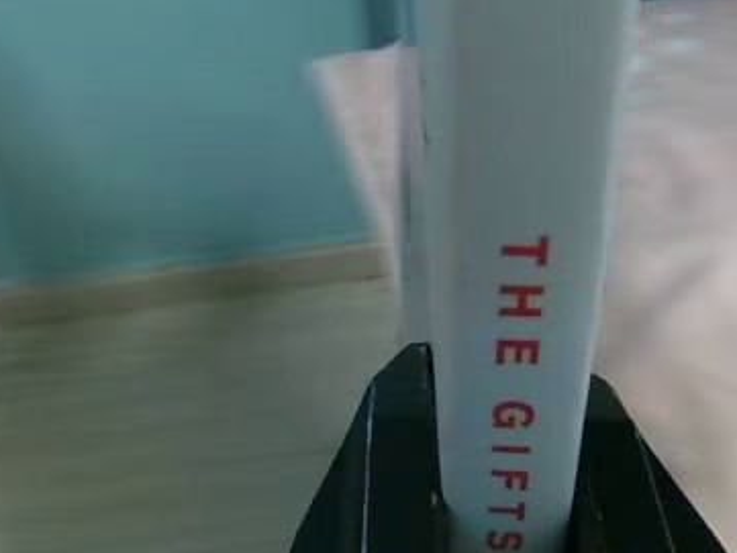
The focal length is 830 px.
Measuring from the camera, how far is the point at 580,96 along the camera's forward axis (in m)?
0.054

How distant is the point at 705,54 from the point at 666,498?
0.254 metres

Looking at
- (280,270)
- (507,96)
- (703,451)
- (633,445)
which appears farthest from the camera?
(280,270)

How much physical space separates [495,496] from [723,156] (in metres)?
0.220

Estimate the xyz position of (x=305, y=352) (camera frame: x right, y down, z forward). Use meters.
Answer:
(-0.061, 0.075, 0.815)

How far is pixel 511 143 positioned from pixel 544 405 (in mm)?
22

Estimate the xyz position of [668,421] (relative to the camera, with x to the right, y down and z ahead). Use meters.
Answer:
(0.081, 0.039, 0.220)

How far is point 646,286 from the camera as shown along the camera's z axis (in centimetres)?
24.0

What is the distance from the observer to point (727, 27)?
29.5 centimetres

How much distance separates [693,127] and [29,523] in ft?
2.431

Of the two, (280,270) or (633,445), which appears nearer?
(633,445)

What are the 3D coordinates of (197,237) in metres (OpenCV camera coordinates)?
(-0.159, -0.035, 0.782)

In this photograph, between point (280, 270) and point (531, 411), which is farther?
point (280, 270)

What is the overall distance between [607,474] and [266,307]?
769 mm

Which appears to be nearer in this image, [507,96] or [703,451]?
[507,96]

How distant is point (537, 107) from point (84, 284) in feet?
2.723

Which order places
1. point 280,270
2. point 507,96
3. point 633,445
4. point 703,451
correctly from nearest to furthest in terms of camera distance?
point 507,96
point 633,445
point 703,451
point 280,270

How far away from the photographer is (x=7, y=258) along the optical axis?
792 mm

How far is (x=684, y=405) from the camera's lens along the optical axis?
0.219 metres

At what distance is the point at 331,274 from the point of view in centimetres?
82.9

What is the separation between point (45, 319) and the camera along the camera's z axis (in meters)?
0.850

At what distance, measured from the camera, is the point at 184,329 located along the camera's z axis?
0.833 m

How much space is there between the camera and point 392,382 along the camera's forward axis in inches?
3.38
